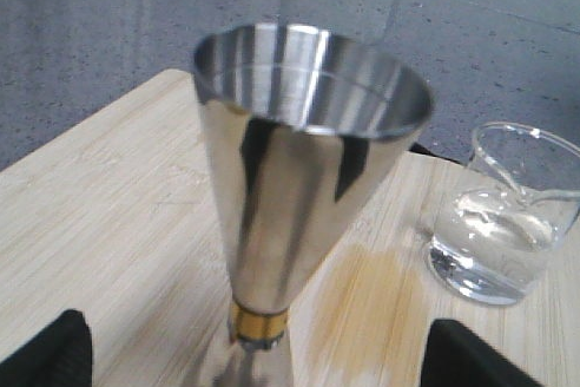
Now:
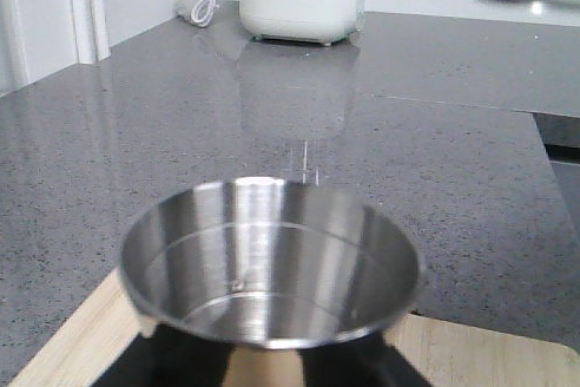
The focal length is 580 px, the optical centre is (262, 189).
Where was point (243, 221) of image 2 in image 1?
moved
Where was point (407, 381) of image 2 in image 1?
on the gripper
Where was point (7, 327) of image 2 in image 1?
[44, 107]
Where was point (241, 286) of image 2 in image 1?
moved
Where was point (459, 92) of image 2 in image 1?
[516, 5]
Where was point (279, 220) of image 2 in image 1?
moved
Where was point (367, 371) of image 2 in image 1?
on the gripper
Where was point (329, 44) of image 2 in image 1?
out of view
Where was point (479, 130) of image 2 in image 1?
[533, 40]
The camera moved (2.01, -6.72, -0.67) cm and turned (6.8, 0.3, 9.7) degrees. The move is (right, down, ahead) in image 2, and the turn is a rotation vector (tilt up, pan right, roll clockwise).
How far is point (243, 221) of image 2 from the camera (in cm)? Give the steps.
Match in image 1: it moved, so can't triangulate
Depth by eye ≈ 10.9 cm
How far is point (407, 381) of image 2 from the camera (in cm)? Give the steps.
Match in image 1: it moves with the camera, so can't triangulate
Depth by eye ≈ 8.8 cm
